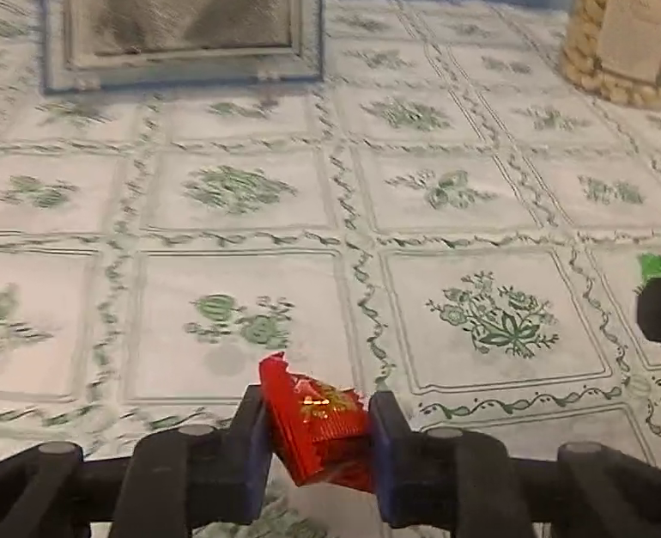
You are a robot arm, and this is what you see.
Query: What's the depth of the spot at column 172, row 157 in this frame? I need it in cm. Reply in plain English.
Result: 32.0 cm.
Query: What's the depth of the spot at column 485, row 250 in this frame? I need it in cm. Reply in plain English.
Result: 28.2 cm.
Query: What's the depth of the spot at column 373, row 507 in this frame? I need it in cm. Reply in plain English.
Result: 18.6 cm.
Query: What's the depth of the spot at column 280, row 527 in this frame? I need it in cm. Reply in plain English.
Result: 17.8 cm.
Query: What's the depth of the spot at column 124, row 499 in this frame? I need it in cm. Reply in plain English.
Result: 7.8 cm.
Query: What's the depth of the spot at column 458, row 173 in this frame? I need it in cm. Reply in plain English.
Result: 33.1 cm.
Query: Estimate depth: the spot at column 22, row 430. I need it in cm. Reply in plain English.
Result: 19.2 cm, roughly.
